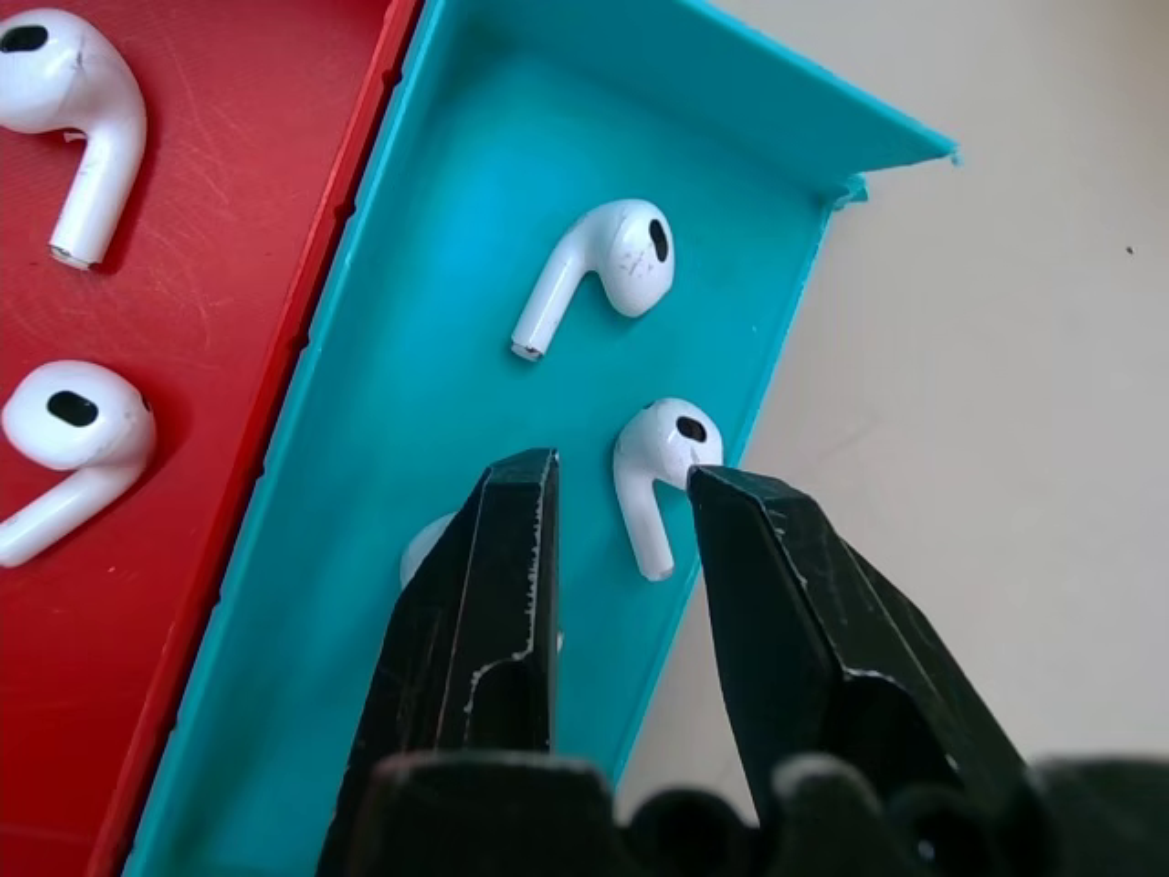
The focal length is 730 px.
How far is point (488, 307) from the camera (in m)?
0.122
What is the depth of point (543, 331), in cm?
12.0
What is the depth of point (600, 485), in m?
0.132
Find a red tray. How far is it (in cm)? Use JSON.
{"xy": [265, 90], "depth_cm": 10.9}
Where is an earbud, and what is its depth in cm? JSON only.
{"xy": [75, 415], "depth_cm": 9.7}
